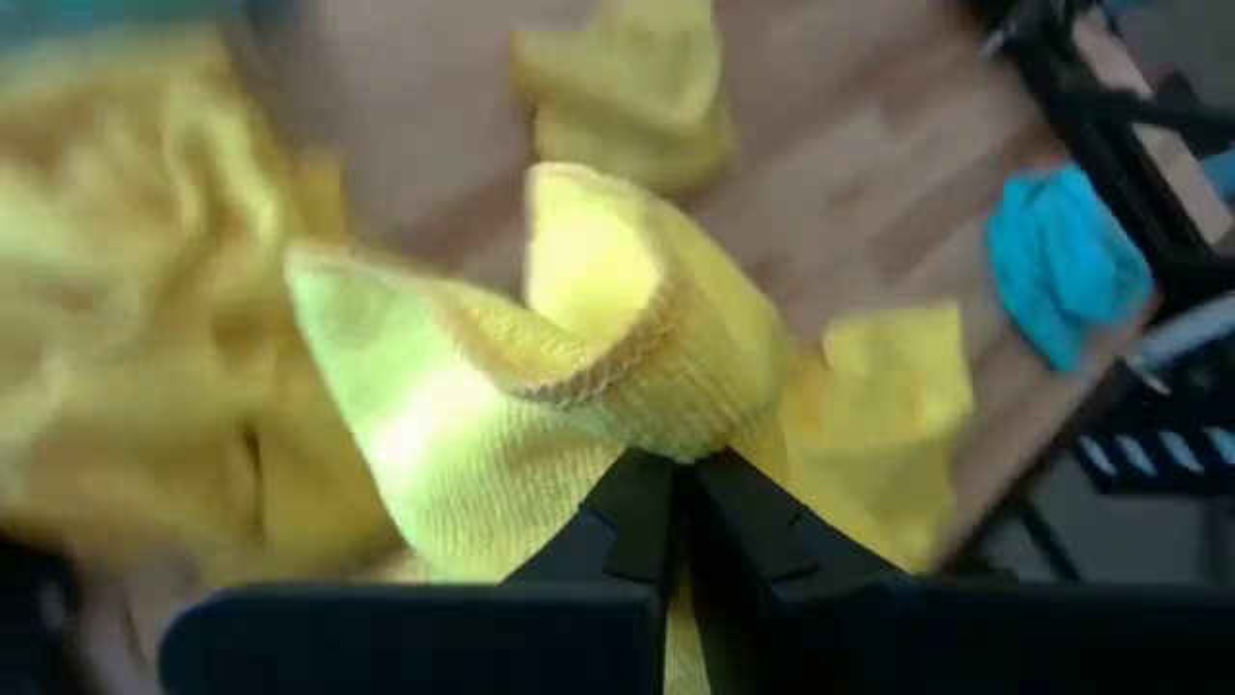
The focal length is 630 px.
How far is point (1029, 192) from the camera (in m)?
0.553
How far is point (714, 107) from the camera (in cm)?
43.6
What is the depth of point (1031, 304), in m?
0.533
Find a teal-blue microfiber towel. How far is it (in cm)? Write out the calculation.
Pixel: (1073, 280)
Edge pixels: (1005, 185), (1102, 323)
Span in pixels = √((1102 − 1005)² + (323 − 185)²) = 169 px
Real span ≈ 14.3 cm
Depth = focal length × real span / span in pixels = 630 × 14.3 / 169 = 53.3 cm
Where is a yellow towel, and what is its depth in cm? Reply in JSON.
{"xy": [178, 450], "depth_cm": 24.7}
